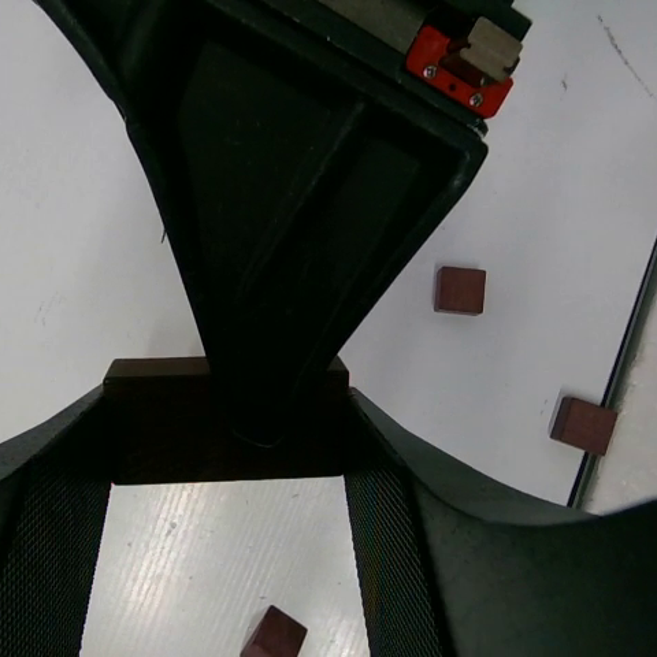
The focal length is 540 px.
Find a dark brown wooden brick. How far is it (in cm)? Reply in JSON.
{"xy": [583, 424], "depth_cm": 34.2}
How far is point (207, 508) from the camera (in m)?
0.372
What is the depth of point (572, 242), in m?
0.367
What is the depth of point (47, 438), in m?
0.102
